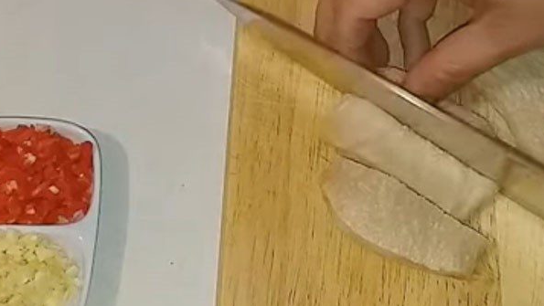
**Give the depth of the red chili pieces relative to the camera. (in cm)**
69.3cm or so.

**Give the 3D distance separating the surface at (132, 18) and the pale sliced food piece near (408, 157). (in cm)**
roughly 14.9cm

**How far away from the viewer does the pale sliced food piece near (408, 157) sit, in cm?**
It's roughly 70.5cm from the lens.

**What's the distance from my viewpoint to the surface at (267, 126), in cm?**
It's 72.1cm away.

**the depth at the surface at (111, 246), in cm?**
It's about 70.8cm away.

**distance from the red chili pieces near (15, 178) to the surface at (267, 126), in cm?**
Straight line: 11.1cm.

